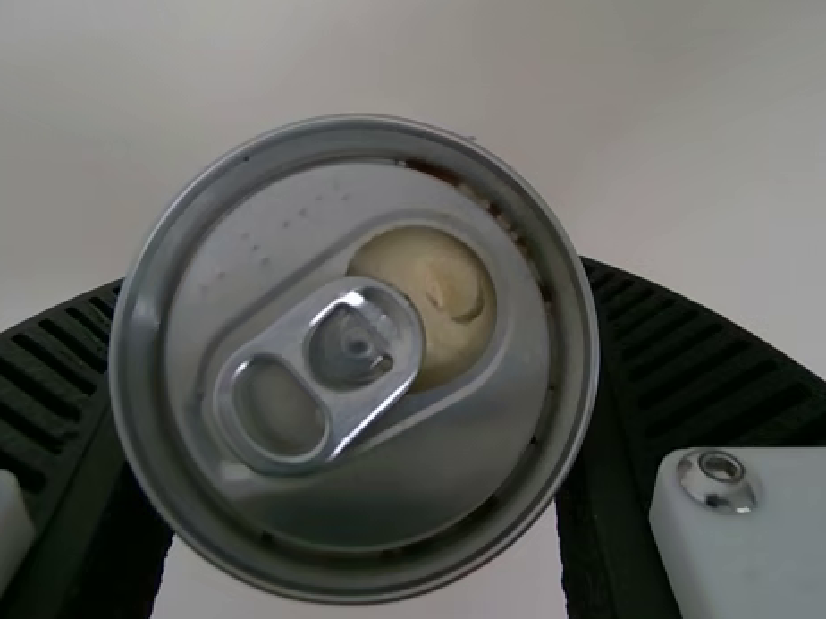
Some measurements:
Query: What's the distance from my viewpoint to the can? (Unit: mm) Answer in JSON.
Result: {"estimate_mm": 86}
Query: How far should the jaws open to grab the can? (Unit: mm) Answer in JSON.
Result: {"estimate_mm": 60}
